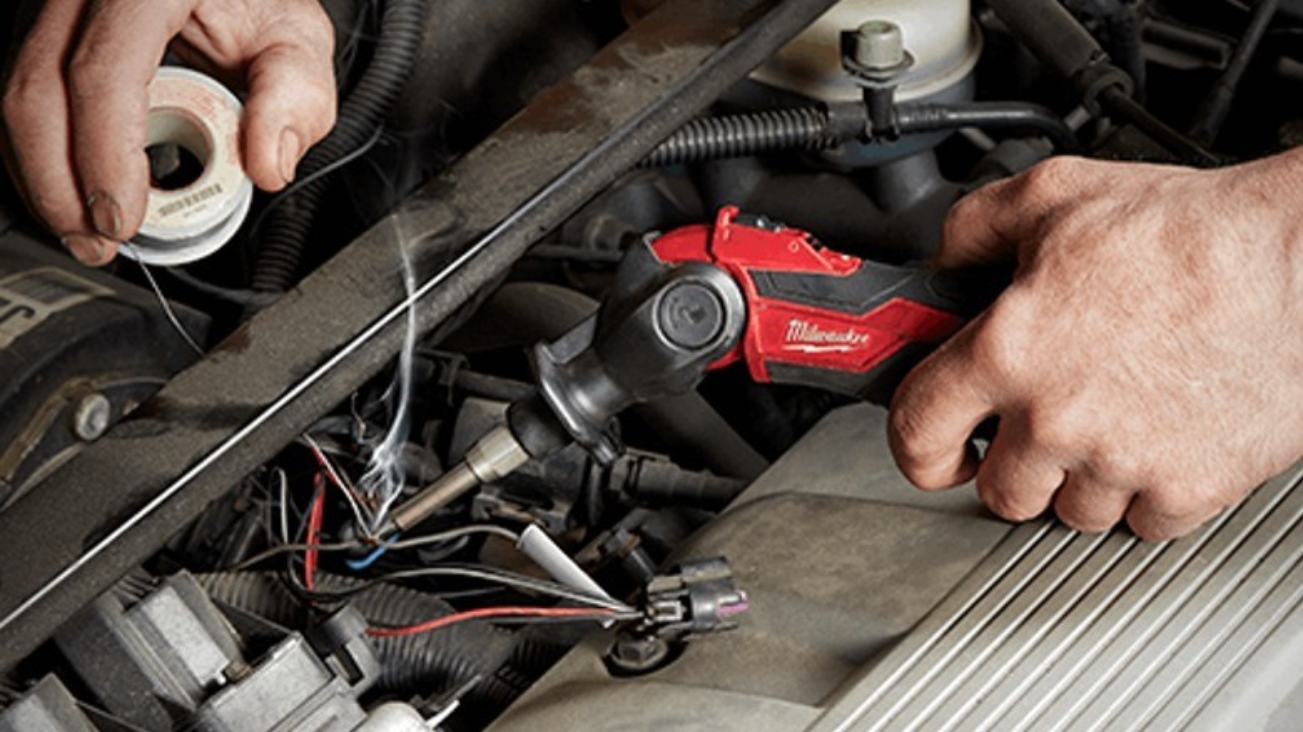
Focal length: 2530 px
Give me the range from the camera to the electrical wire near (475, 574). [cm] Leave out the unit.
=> 71.1
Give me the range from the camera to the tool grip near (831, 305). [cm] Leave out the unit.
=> 71.4
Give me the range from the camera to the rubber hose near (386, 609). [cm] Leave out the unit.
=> 73.4
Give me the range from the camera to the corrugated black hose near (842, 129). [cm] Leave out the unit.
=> 82.6
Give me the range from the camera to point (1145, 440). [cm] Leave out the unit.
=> 68.6
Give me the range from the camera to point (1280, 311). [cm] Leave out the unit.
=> 68.1
